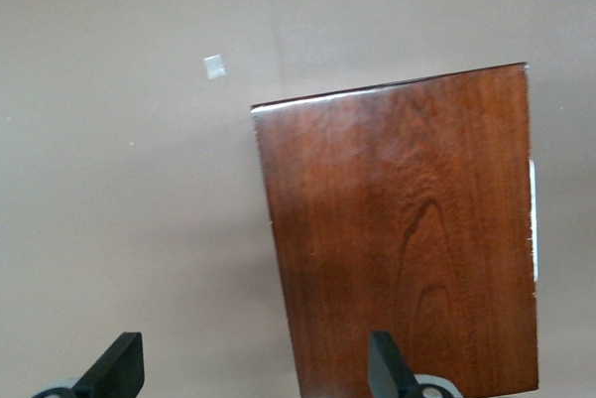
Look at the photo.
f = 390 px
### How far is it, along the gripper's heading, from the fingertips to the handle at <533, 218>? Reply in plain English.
It's 0.214 m.

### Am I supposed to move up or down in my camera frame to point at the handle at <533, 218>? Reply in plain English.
Go up to aim at the handle at <533, 218>.

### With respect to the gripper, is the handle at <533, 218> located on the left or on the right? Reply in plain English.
That's right.

